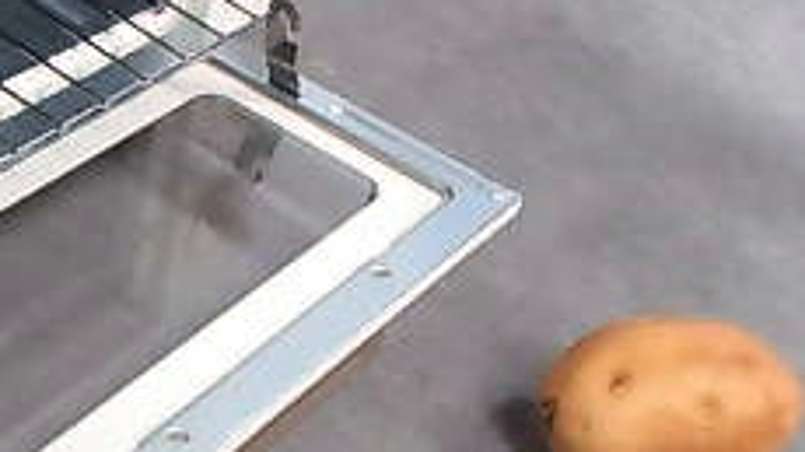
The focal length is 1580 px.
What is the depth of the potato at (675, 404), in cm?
54.7
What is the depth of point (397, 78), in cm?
74.1
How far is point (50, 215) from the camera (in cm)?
62.2
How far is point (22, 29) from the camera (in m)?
0.671
